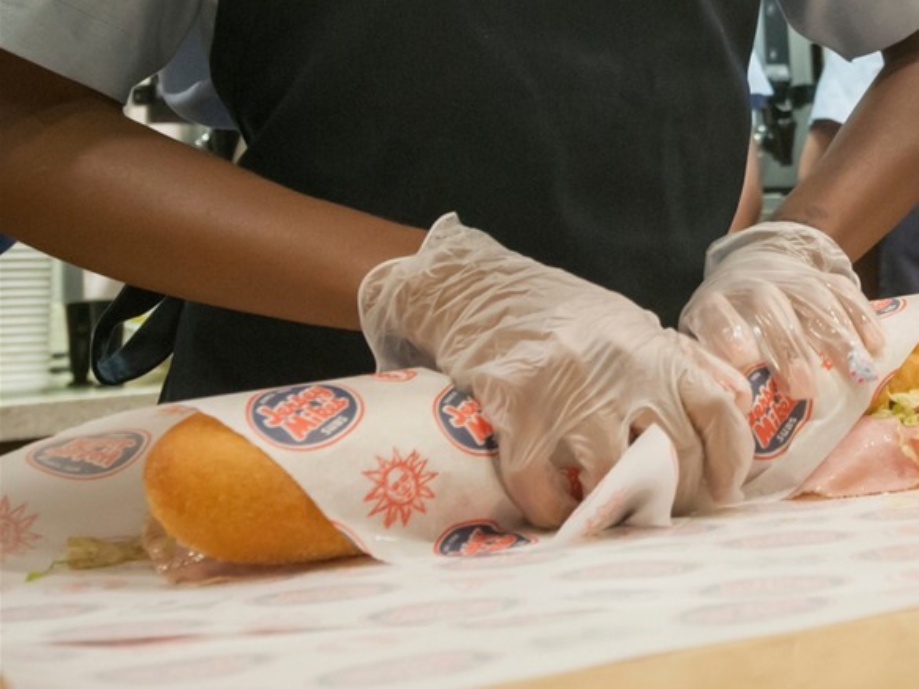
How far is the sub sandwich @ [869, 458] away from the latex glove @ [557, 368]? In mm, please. That's roughly 144 mm.
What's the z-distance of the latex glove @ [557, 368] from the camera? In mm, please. Its depth is about 695 mm.
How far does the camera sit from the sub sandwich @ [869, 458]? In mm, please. It's 763 mm away.
